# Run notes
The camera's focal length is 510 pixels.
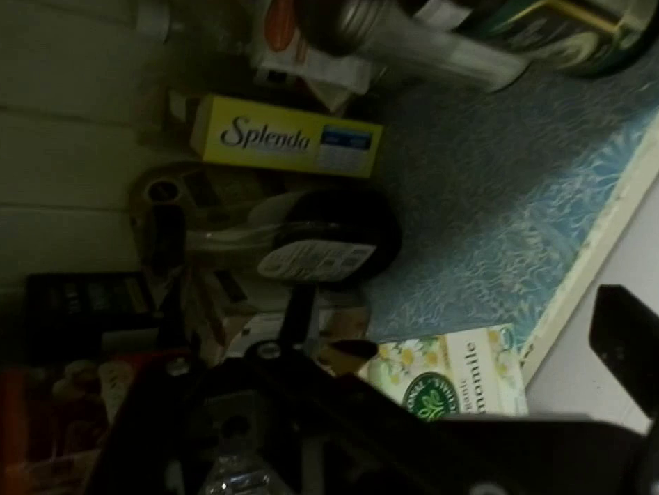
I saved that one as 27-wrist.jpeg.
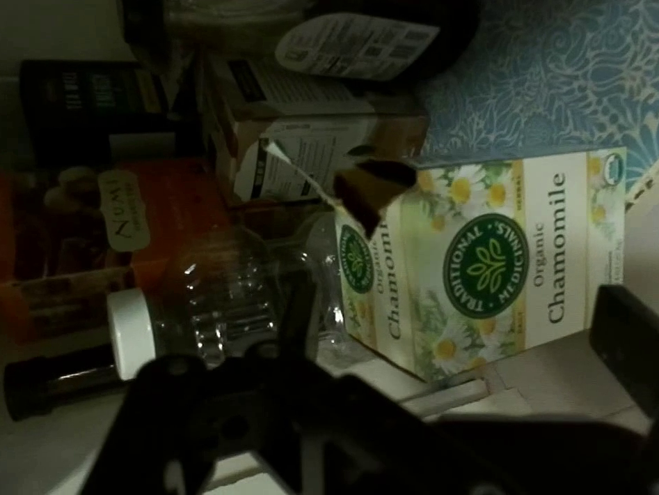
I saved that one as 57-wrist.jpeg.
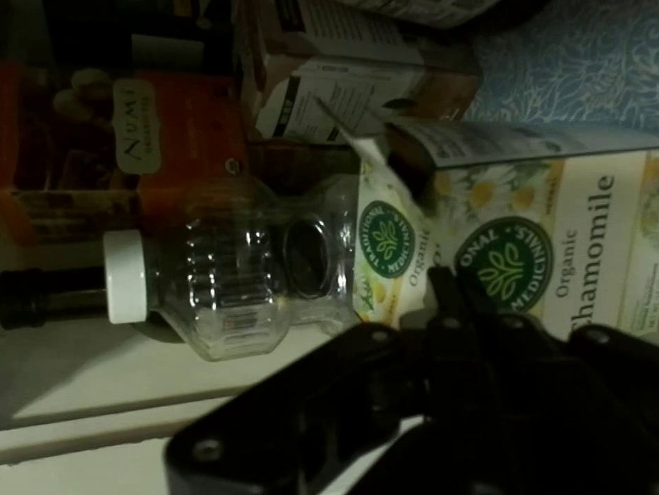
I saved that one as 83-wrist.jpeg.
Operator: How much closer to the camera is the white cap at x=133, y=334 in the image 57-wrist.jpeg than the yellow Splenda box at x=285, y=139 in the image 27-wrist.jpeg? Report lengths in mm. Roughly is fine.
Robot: 167 mm
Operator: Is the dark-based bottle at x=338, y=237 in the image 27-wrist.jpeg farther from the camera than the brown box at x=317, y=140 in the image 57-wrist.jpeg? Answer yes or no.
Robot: yes
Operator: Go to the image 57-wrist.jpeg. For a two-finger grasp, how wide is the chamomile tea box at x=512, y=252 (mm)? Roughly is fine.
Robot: 78 mm
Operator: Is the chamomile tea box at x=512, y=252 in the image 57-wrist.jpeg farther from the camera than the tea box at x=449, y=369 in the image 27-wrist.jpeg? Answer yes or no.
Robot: no
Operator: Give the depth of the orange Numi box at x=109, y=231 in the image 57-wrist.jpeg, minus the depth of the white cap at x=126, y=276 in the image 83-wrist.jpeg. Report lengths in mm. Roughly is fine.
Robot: 93 mm
